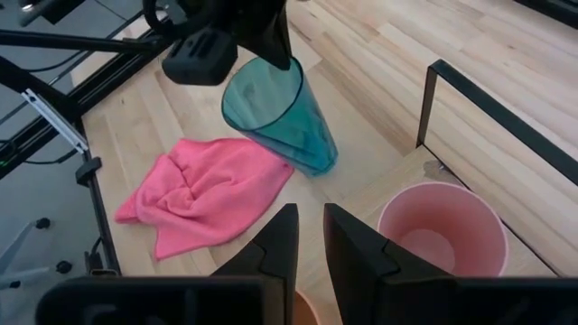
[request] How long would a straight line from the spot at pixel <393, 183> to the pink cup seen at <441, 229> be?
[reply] 70 mm.
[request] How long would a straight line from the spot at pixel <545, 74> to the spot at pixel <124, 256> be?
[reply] 654 mm.
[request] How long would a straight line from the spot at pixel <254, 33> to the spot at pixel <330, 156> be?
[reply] 194 mm.
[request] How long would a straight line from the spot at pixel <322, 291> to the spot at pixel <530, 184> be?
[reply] 263 mm.
